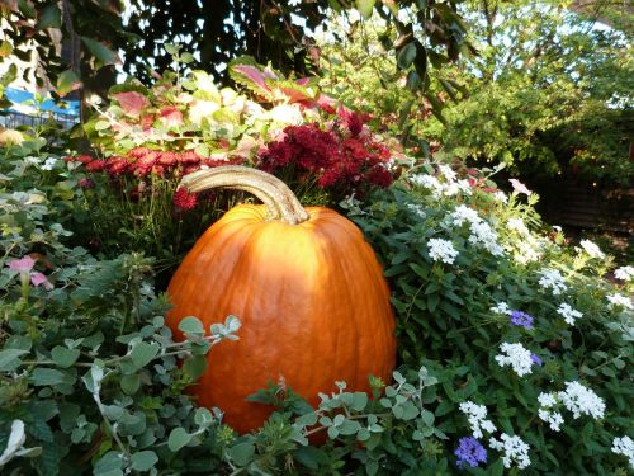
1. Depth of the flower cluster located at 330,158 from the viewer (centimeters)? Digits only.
112.7
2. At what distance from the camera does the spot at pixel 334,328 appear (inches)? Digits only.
37.8
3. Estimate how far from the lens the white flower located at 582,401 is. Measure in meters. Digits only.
0.975
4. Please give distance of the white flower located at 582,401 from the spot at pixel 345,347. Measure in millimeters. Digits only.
313
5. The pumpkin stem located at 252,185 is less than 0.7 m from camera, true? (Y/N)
N
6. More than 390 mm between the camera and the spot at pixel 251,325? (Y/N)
Y
